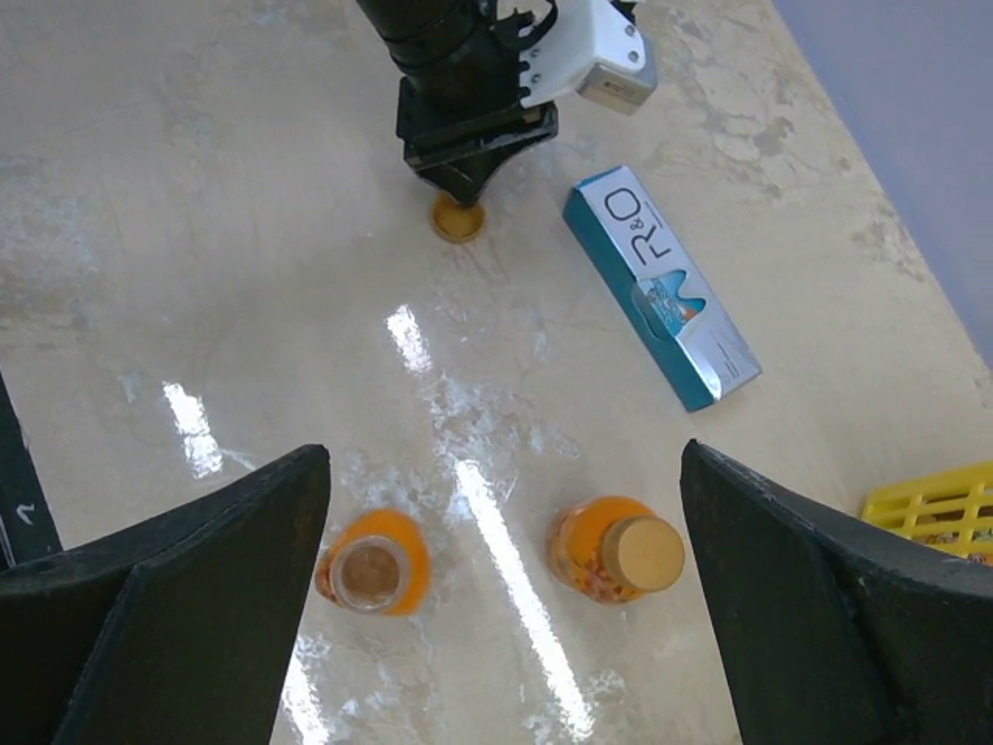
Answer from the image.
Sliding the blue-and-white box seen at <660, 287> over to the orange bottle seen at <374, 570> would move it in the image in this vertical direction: down.
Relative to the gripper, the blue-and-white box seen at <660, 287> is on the right.
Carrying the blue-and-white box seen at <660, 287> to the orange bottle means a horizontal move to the left in the frame.
